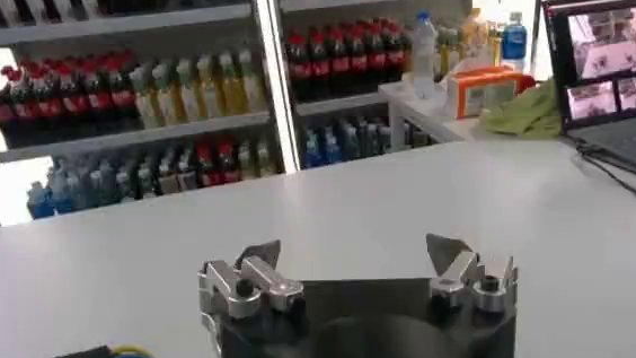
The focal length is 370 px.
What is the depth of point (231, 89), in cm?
130.1
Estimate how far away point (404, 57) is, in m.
1.39
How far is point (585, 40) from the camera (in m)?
0.68
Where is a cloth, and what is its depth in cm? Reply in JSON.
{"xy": [526, 118], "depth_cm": 70.1}
